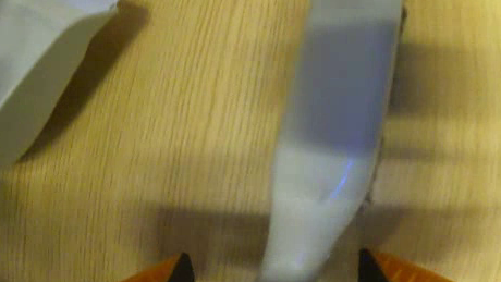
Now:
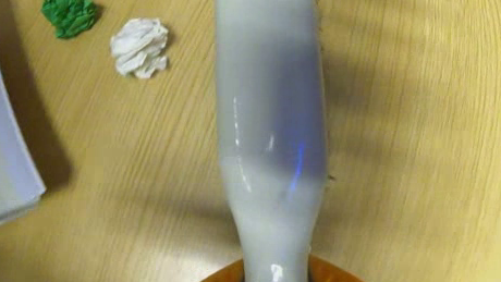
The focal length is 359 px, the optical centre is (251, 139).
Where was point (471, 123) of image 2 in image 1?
out of view
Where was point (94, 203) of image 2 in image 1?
[160, 89]
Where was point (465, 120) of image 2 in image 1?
out of view
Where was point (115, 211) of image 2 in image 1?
[187, 92]
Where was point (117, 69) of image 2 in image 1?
out of view
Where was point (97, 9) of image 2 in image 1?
out of view
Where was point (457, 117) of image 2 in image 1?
out of view
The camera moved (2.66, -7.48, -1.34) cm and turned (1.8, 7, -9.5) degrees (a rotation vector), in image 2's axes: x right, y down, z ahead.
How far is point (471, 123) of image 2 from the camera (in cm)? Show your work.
Same point in image 1: out of view, so can't triangulate
Estimated depth ~ 18.8 cm
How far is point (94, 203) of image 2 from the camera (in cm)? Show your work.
Same point in image 1: (160, 89)
Lens distortion: too large to triangulate
Estimated depth ~ 19.0 cm
